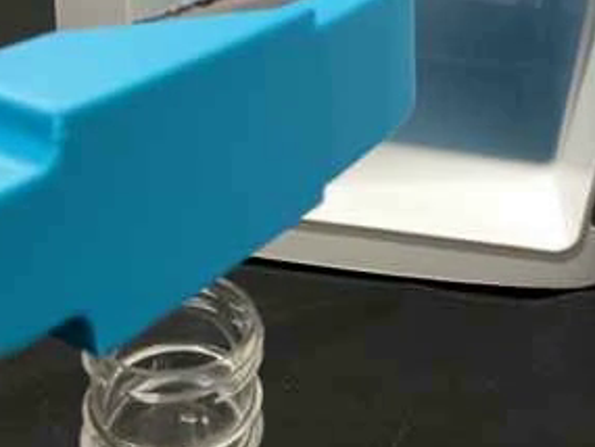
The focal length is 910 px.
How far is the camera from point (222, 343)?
20.1cm

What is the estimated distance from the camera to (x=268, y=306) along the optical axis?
1.390 ft

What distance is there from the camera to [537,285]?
0.433 m

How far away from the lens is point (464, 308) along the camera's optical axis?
427mm

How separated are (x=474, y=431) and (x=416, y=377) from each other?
0.119 feet

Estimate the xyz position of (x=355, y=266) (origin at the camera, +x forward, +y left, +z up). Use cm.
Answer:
(44.2, -2.8, -2.1)

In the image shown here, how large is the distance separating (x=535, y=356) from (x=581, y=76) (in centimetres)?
14.3

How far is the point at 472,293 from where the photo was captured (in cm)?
43.5

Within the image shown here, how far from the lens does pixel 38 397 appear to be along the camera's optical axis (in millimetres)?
376

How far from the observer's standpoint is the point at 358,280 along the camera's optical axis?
0.442m

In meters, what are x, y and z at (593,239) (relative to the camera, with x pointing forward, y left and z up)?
(0.416, -0.139, -0.008)

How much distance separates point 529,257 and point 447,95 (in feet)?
0.515

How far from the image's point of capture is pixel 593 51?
1.378 ft

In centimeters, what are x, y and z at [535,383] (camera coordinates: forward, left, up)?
(38.7, -10.1, -6.8)

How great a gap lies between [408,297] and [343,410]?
0.079 metres

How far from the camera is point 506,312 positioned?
426 mm

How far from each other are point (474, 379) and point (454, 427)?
0.098 ft
